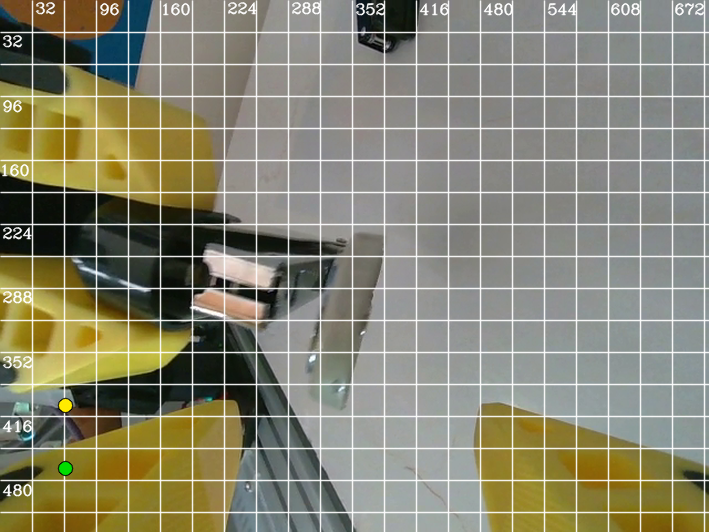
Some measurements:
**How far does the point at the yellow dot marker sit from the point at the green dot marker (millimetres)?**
Somewhere around 386 millimetres.

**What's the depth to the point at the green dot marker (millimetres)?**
Roughly 63 millimetres from the viewpoint.

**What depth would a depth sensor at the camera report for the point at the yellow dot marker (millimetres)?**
Approximately 376 millimetres.

